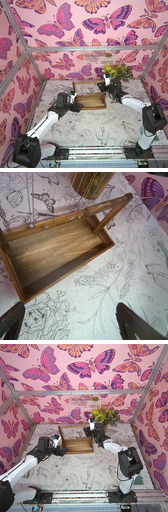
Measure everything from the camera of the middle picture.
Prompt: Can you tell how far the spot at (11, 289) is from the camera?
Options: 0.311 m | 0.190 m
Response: 0.190 m

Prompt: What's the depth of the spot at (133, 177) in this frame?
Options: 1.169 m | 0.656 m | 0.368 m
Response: 0.656 m

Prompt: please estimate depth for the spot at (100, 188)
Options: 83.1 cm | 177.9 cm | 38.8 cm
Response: 38.8 cm

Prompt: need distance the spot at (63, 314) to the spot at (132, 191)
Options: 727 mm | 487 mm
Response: 727 mm

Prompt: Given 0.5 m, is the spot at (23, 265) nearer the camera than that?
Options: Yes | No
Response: Yes

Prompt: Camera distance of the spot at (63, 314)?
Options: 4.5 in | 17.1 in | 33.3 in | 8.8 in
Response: 8.8 in

